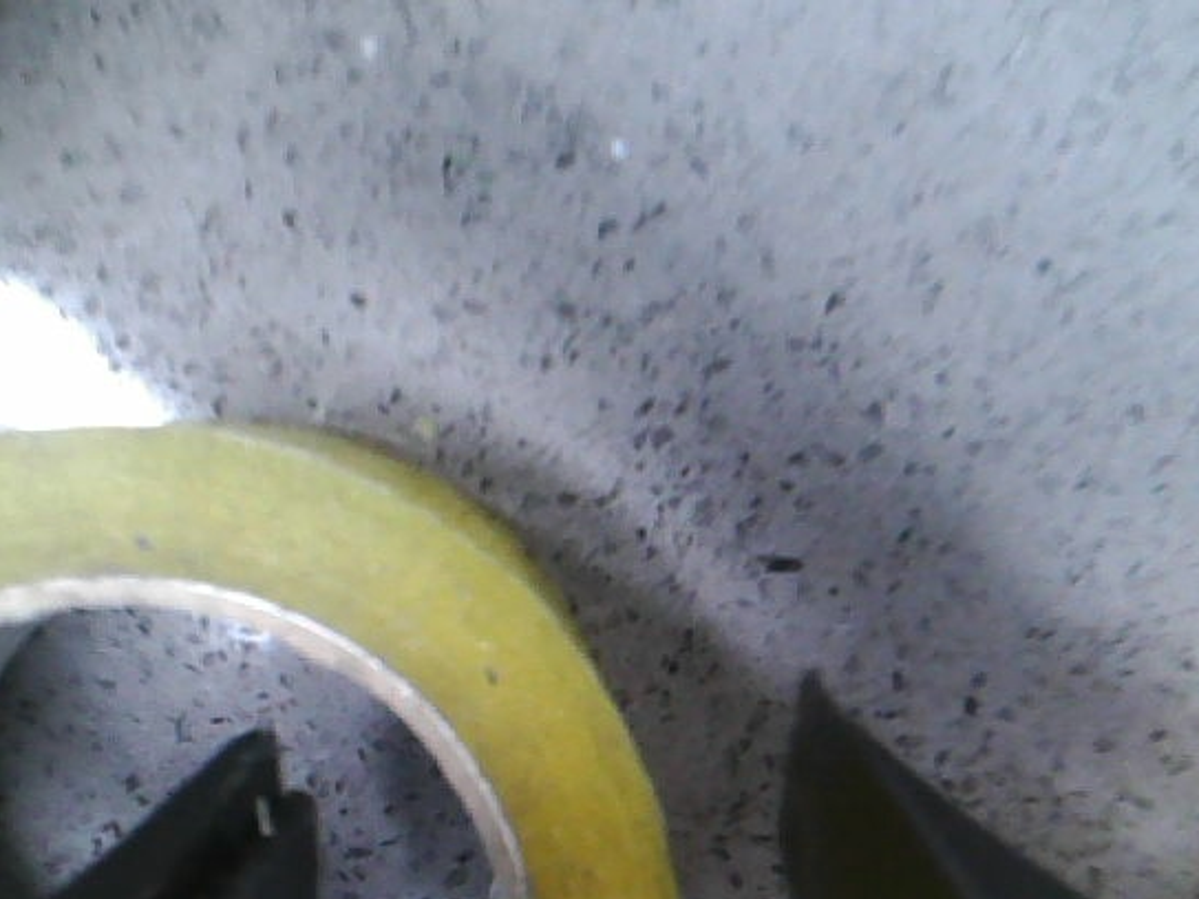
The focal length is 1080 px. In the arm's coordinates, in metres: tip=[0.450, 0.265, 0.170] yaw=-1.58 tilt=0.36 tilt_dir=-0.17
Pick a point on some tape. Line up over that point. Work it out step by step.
Tape: pixel (299, 535)
Where the gripper would land: (548, 803)
Gap right in the image ≈ -0.024 m
Gap up in the image ≈ 0.029 m
Image right, in the arm's axes = (cos(yaw), sin(yaw)) = (cos(-1.58), sin(-1.58)) = (-0.009, -1.000)
Image up, in the arm's axes = (-sin(yaw), cos(yaw)) = (1.000, -0.009)
Move = gap right × image right + gap up × image up = -0.024 × (-0.009, -1.000) + 0.029 × (1.000, -0.009) = (0.029, 0.024) m
Target = tip + move = (0.450, 0.265) + (0.029, 0.024) = (0.479, 0.289) m
Distance to move = √(0.029² + 0.024²) = 0.038 m
Lined up before moving (within 0.02 m)? 0.038 ≥ 0.02, so no
